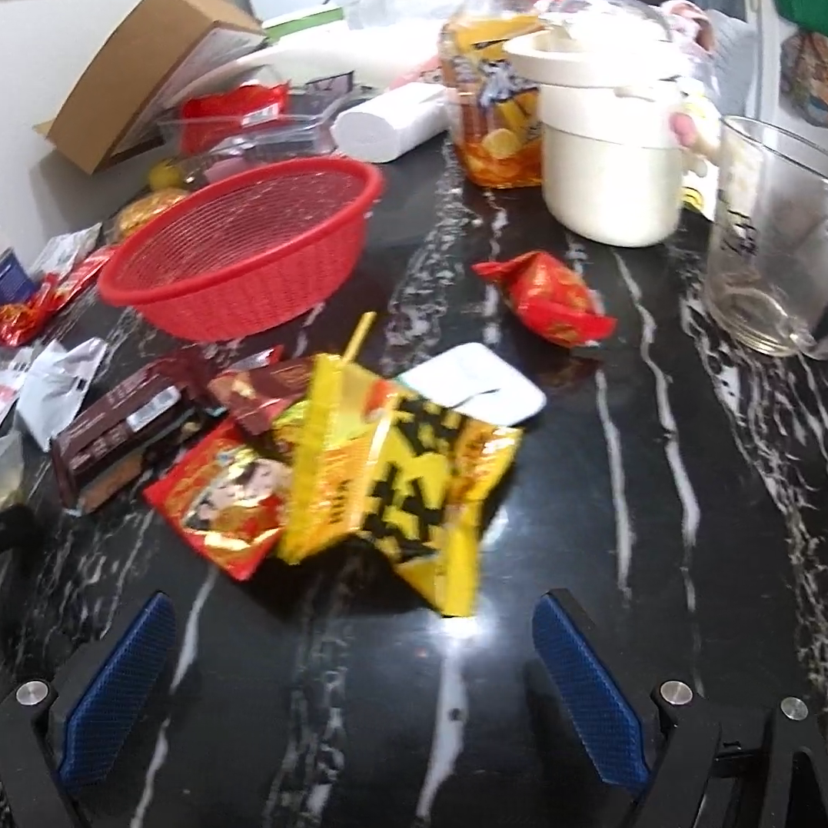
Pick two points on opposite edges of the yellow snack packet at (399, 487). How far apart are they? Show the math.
Physical span ≈ 6.2 cm
Endpoints: (294, 458), (481, 510)
Apparent span = √((481 − 294)² + (510 − 458)²) = 194 px
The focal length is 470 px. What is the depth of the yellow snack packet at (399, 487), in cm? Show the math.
Depth = focal length × physical span / apparent span = 470 × 6.2 / 194 = 15.0 cm
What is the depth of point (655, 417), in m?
0.171
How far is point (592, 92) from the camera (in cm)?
16.3
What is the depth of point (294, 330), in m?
0.255
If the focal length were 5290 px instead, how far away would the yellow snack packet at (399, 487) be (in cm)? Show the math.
Depth = focal length × physical span / apparent span = 5290 × 6.2 / 194 = 169.1 cm
